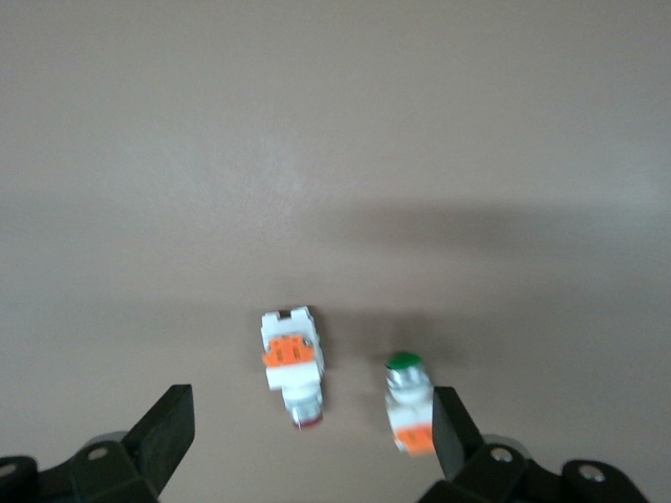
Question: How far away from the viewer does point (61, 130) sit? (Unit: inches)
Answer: About 11.9 in

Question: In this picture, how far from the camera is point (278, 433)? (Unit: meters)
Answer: About 0.320 m

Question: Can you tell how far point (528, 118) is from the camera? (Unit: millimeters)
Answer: About 278 mm

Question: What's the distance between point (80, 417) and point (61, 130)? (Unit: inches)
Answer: About 9.0 in

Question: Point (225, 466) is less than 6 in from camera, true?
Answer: Nope

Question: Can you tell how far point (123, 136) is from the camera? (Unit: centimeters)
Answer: About 29.9 cm

